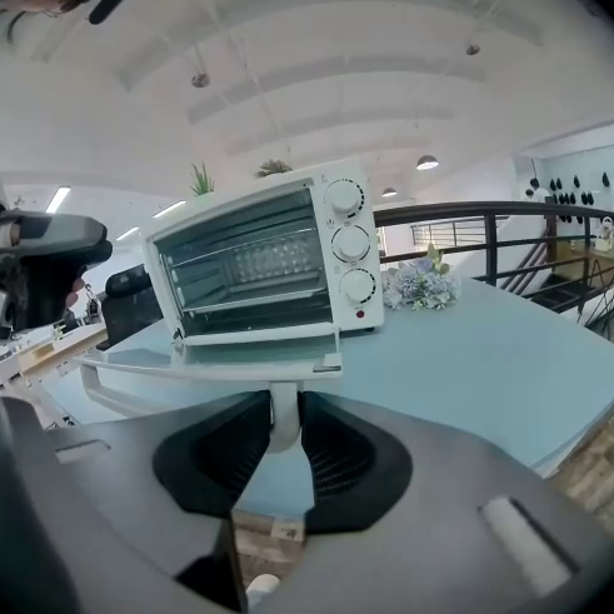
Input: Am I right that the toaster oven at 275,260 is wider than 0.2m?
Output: Yep.
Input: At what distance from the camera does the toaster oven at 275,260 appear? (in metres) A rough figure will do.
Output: Roughly 0.53m.
